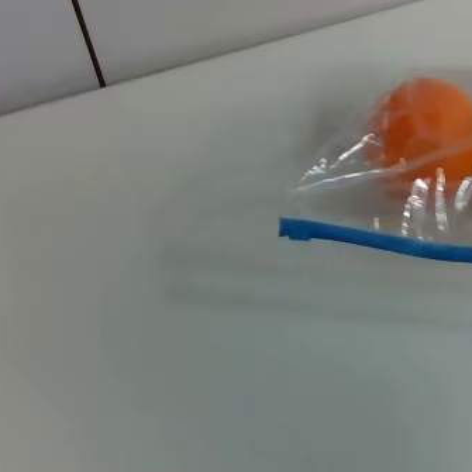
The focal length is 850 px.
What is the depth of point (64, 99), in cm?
58.9
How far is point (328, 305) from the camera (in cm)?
53.2
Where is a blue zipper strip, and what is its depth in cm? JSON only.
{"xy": [296, 228], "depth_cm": 43.5}
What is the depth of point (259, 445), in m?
0.492
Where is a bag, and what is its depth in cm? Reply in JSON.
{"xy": [465, 165], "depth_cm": 53.0}
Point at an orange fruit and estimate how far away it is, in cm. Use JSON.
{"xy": [427, 126], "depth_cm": 51.5}
